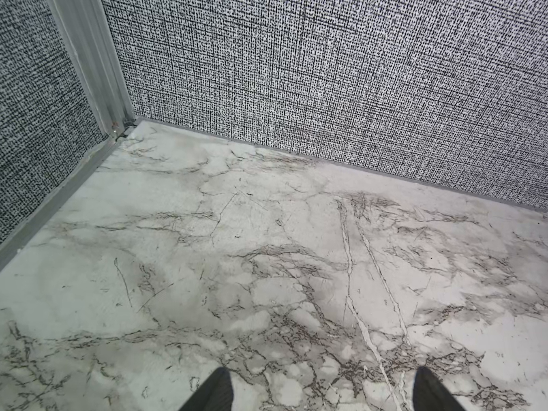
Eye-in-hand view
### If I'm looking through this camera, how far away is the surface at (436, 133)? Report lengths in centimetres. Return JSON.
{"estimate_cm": 44.0}

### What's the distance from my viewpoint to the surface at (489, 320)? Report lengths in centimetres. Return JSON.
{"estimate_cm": 29.1}

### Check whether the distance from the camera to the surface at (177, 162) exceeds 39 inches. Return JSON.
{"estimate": false}

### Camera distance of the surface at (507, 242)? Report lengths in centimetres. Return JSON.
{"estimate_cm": 37.9}

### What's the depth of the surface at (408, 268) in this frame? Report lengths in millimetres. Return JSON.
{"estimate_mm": 335}

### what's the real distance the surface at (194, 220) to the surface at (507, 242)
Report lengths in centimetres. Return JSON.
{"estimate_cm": 47.4}

